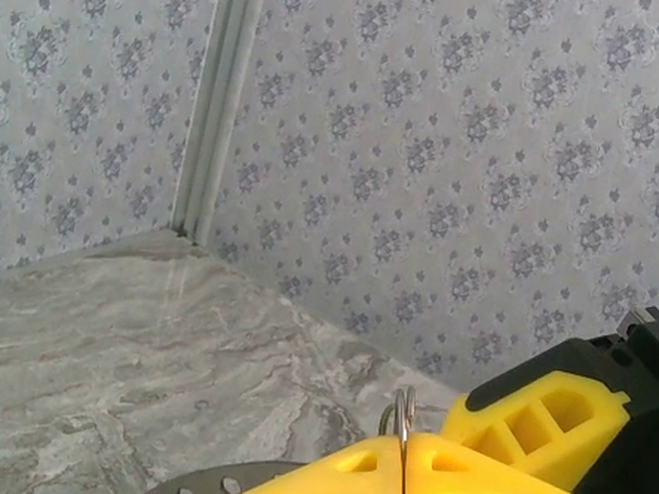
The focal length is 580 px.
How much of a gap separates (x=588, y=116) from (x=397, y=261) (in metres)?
0.298

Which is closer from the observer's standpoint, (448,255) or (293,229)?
(448,255)

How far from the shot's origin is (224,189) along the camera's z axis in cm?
88.6

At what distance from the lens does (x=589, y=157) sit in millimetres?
627

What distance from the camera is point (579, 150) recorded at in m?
0.631

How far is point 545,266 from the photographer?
67.5 centimetres

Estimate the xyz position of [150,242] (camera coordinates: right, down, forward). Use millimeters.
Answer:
(-237, -6, 807)

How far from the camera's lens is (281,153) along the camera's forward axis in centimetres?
82.6

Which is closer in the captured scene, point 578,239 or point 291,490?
point 291,490

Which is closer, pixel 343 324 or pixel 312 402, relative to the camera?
pixel 312 402

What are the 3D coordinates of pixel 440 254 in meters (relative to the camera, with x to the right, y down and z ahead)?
(0.143, 0.010, 0.740)

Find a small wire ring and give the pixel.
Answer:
[400,414]

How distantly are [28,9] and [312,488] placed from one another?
2.101ft

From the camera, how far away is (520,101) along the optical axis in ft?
2.142

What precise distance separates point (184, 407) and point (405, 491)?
50.3 cm

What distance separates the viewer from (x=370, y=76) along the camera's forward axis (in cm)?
73.8

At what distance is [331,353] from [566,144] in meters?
0.361

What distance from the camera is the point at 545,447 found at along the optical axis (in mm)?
131
